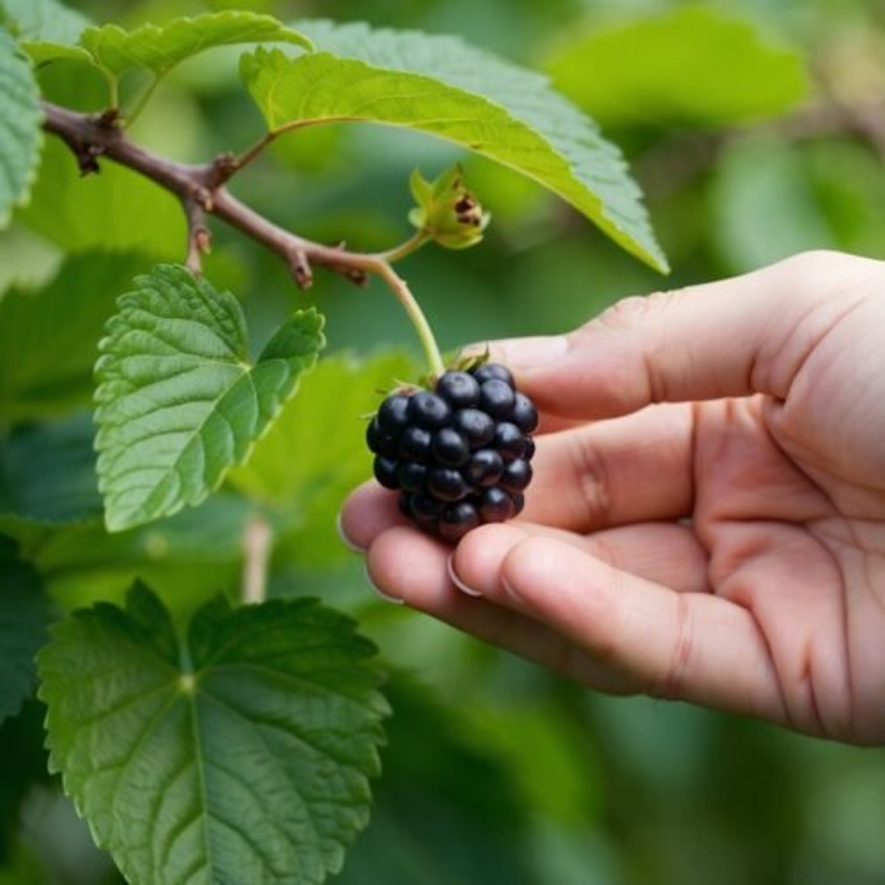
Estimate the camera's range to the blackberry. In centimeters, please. 31.9 cm
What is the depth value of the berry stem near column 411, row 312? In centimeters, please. 33.0 cm
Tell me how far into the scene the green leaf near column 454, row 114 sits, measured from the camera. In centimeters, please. 31.7 cm
